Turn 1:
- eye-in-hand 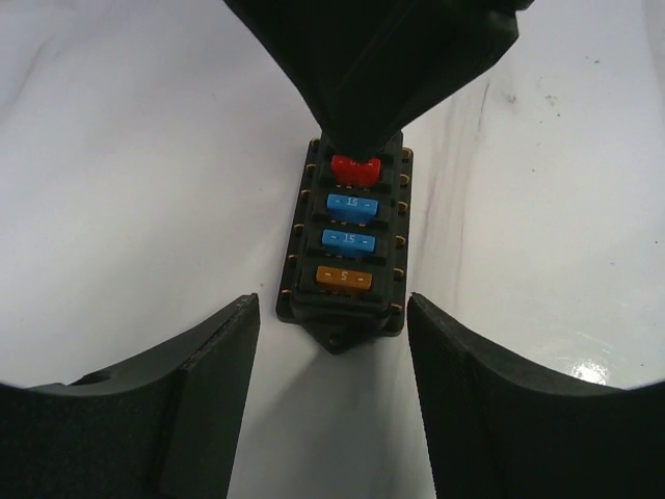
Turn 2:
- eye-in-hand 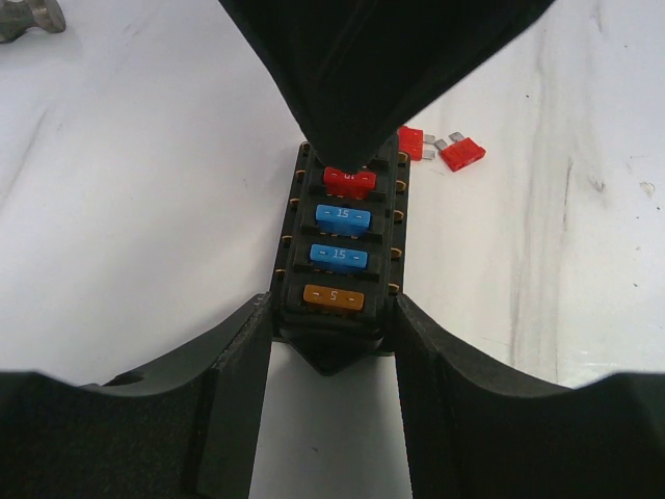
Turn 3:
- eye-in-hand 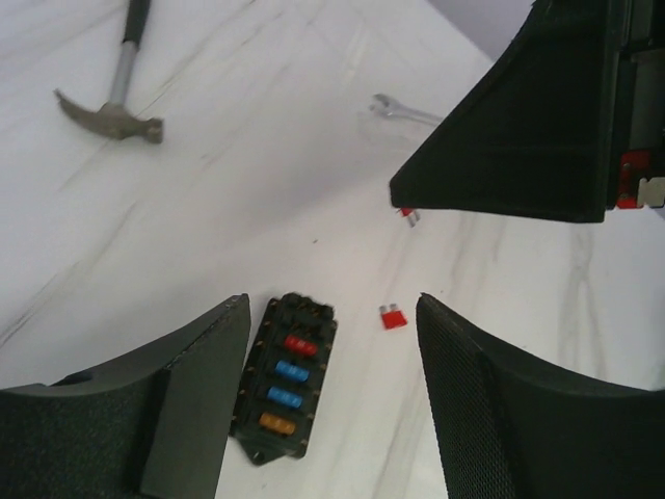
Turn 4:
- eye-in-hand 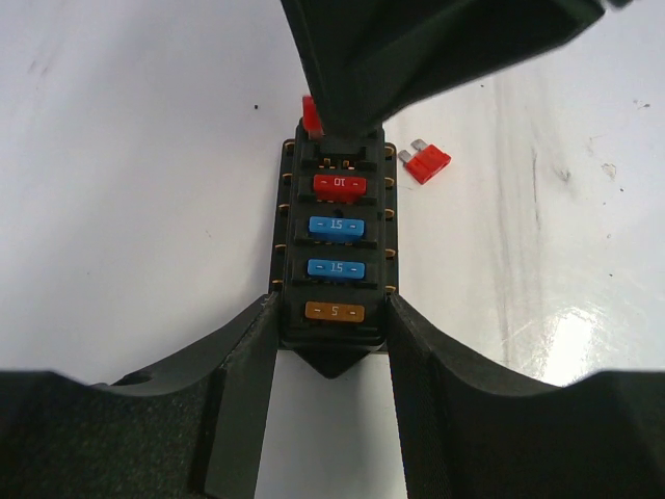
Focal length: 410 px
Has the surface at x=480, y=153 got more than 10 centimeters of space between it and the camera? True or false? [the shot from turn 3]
True.

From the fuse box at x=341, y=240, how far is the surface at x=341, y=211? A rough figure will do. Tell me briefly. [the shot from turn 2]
Somewhere around 1 centimeter.

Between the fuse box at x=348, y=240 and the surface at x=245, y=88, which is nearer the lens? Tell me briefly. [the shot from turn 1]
The fuse box at x=348, y=240, by the look of it.

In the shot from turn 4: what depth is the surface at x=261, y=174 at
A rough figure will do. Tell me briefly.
19 centimeters, roughly.

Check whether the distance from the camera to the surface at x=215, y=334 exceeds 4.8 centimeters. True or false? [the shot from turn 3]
True.

